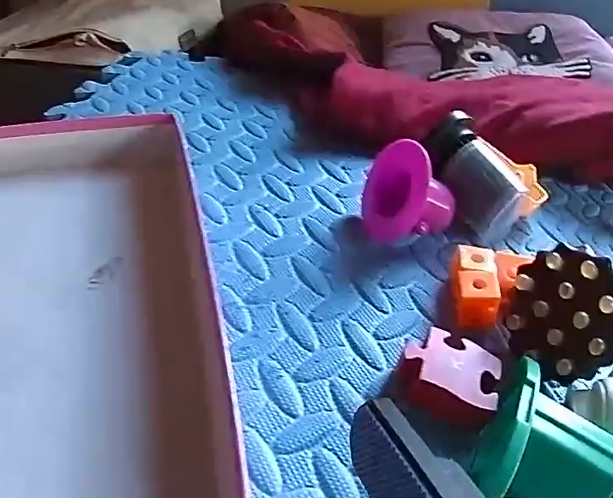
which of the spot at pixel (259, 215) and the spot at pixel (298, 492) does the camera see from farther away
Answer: the spot at pixel (259, 215)
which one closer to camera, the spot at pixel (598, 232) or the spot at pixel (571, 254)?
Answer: the spot at pixel (571, 254)
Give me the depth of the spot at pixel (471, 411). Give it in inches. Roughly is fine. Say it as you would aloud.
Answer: eight inches
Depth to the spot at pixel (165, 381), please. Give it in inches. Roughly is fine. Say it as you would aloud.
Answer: eight inches
